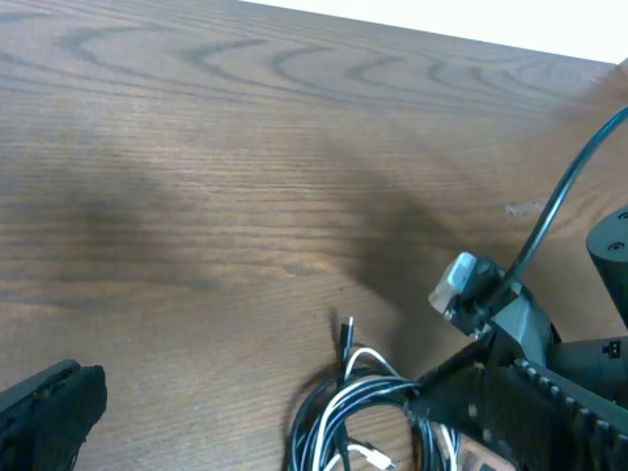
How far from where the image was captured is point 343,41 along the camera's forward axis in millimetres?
560

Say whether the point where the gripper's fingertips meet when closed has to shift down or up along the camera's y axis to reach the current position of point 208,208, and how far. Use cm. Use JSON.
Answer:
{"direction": "up", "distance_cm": 5.7}

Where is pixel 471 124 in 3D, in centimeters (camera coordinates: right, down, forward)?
(21.6, -15.2, 59.0)

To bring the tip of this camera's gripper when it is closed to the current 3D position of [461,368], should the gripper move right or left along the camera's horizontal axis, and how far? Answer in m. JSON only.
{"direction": "right", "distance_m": 0.105}

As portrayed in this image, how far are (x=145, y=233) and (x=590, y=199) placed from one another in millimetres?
613

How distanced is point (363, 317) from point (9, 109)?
0.343 metres

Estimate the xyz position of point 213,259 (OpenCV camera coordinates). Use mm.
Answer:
(-83, 20, 348)

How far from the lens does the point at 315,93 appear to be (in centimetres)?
49.2

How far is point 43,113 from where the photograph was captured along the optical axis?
1.131 ft

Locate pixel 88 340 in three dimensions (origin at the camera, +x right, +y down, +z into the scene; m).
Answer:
(-0.154, 0.072, 0.283)

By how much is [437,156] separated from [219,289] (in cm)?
32.8

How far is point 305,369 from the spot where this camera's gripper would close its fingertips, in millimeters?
253

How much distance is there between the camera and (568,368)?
0.810 feet

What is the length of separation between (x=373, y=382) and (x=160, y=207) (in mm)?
224

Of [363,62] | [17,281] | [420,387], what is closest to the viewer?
[17,281]

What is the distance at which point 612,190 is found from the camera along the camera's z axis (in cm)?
66.6

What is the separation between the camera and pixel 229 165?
39.7 centimetres

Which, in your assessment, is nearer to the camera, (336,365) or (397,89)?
(336,365)

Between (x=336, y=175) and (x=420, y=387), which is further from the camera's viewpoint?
(x=336, y=175)

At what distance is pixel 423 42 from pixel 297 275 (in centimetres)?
45.5

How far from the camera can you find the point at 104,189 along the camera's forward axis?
0.337 m

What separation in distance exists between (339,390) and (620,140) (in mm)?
727

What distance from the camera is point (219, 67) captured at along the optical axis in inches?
17.66

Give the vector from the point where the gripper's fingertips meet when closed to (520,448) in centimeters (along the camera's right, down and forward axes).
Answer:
(4.6, 0.9, -0.9)

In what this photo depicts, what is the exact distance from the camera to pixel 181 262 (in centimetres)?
33.6

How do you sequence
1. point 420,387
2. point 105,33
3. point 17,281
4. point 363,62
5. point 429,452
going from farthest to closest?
point 363,62 → point 105,33 → point 429,452 → point 420,387 → point 17,281
